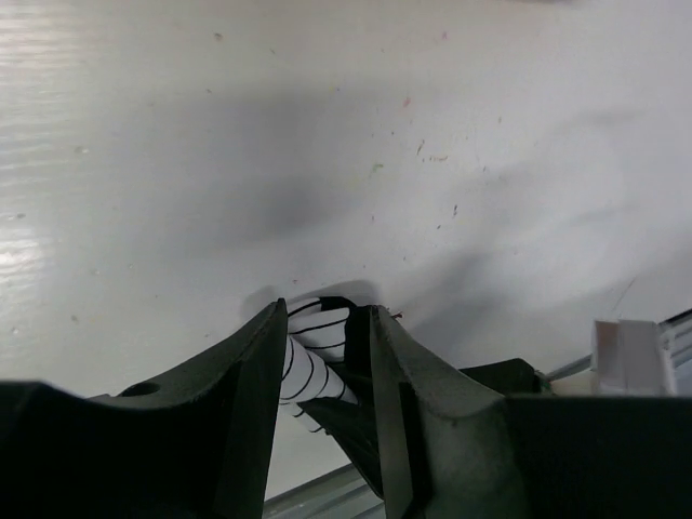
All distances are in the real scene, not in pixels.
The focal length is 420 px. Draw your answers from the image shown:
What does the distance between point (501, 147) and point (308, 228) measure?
0.143 meters

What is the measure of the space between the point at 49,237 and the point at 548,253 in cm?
33.2

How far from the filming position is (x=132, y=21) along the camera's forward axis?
0.167m

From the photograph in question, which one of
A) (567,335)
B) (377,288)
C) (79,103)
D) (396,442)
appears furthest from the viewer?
(567,335)

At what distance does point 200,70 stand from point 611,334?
8.14 inches

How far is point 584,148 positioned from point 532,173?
0.182 ft

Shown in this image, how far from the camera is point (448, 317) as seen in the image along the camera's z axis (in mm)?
310

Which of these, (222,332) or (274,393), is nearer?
(274,393)

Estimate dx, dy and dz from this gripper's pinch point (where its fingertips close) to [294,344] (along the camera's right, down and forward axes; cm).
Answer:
(-2.1, 2.7, 7.9)

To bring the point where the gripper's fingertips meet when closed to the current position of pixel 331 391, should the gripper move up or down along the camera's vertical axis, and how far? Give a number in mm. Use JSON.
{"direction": "down", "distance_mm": 56}

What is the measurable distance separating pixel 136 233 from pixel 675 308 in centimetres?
56.2

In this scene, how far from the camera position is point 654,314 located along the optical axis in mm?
464

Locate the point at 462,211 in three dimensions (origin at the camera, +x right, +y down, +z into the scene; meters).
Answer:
(0.078, -0.034, 0.282)

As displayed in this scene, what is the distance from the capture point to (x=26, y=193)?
171 mm

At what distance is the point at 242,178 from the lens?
20.9cm

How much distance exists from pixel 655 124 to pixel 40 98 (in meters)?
0.424

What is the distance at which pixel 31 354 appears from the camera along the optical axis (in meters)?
0.191

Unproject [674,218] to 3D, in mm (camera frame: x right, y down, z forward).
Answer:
(327, -43, 415)

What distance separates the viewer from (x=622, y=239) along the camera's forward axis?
1.256 ft

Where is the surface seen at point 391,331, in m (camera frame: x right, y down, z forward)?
(0.013, 0.019, 0.114)

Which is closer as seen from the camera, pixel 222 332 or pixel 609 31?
pixel 222 332

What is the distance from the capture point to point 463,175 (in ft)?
0.891

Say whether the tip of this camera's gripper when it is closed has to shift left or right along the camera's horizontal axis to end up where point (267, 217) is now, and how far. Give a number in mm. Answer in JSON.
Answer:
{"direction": "left", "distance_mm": 34}

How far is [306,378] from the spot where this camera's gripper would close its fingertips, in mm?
94

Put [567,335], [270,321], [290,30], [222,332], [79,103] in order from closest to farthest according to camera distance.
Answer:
1. [270,321]
2. [79,103]
3. [290,30]
4. [222,332]
5. [567,335]

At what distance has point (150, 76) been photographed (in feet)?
0.579

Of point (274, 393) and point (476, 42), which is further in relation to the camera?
point (476, 42)
